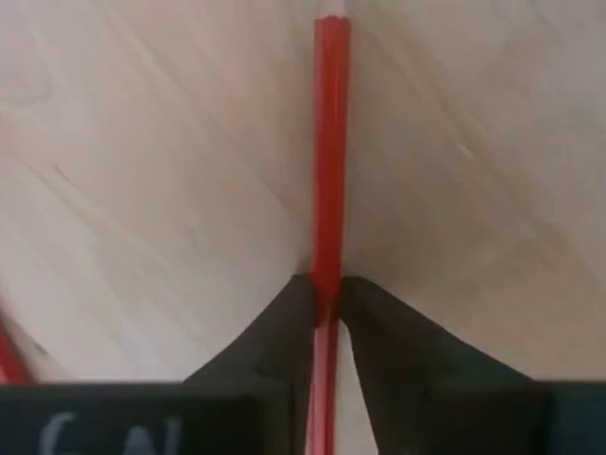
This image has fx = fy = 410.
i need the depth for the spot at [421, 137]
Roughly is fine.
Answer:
8 cm
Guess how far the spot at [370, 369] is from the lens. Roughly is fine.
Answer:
9 cm
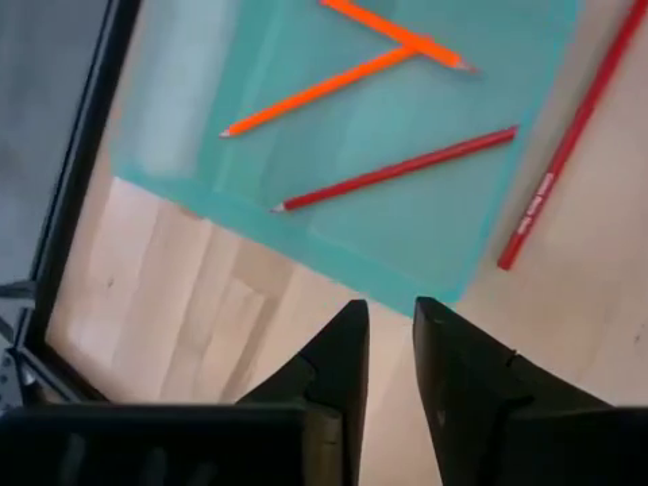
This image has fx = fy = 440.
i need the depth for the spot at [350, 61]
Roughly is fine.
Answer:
30 cm
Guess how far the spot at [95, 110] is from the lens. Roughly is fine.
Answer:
41 cm
